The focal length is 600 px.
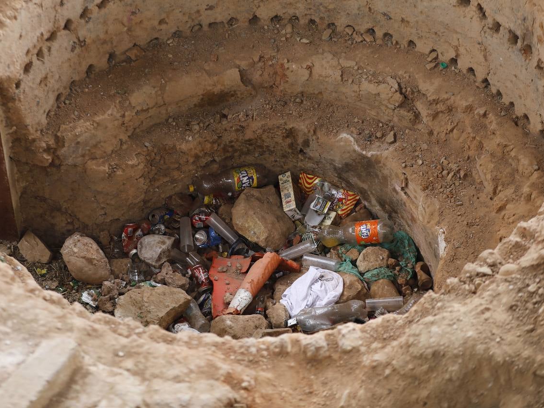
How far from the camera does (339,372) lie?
2.59m

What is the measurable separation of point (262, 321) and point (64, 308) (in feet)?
6.38

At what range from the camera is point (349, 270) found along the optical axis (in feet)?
15.7

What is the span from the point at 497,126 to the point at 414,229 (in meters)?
1.00

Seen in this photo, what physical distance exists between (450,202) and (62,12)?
9.69 feet

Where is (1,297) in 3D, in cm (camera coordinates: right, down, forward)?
(-110, 38, 242)

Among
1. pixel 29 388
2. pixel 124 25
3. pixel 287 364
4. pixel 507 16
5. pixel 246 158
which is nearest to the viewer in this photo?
pixel 29 388

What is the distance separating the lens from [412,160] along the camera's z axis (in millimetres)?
4477

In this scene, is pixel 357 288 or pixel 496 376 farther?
pixel 357 288

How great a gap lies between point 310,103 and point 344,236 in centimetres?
114

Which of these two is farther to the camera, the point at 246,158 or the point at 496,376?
the point at 246,158

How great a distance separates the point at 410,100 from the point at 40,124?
271 centimetres

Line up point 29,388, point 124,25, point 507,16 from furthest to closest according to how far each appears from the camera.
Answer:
point 124,25 > point 507,16 > point 29,388

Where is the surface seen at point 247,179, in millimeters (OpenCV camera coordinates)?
(-212, -214, 5289)

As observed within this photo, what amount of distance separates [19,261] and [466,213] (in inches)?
132

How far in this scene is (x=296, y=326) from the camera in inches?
177

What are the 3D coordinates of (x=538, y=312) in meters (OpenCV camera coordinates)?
(1.07, 0.43, 2.43)

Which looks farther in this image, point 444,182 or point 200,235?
point 200,235

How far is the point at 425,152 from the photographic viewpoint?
4482mm

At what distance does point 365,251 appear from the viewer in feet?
15.7

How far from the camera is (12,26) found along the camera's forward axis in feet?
11.7

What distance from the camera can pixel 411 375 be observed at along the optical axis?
2.46m

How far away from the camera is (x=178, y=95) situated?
4.73 m
